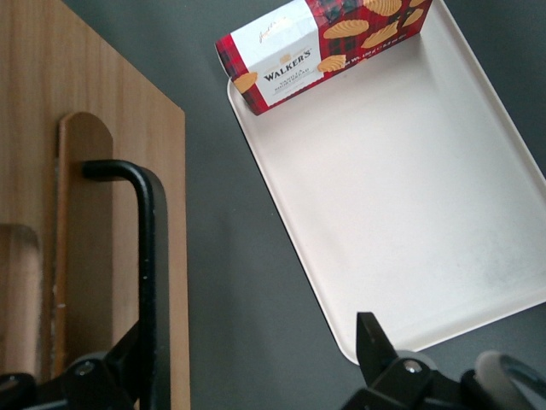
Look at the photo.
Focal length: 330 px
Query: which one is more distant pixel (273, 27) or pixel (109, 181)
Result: pixel (273, 27)
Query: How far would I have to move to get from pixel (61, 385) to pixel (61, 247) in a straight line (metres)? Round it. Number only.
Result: 0.06
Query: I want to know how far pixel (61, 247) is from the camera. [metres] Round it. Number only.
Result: 0.13
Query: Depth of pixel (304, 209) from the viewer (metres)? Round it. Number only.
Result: 0.39
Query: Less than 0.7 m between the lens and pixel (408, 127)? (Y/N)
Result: Y.
